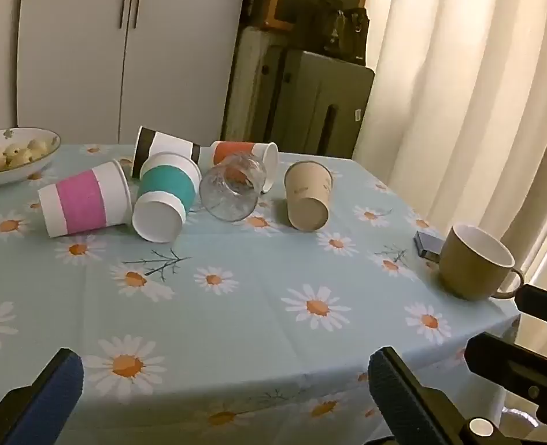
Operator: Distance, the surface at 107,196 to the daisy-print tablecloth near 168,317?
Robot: approximately 0.143 m
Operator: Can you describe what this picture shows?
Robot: Several cups, some of them tipped over, are on a table with a flowered cloth, with a bowl at the left, a suitcase-like object and a light curtain behind, and dark gripper parts at the bottom.
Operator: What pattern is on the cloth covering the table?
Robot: The cloth has a pattern of white daisies with orange centers.
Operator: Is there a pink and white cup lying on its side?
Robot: Yes, a pink and white cup is lying on its side at the left of the table.
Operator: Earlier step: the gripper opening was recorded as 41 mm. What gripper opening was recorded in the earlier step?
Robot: The recorded gripper opening was 41 mm.
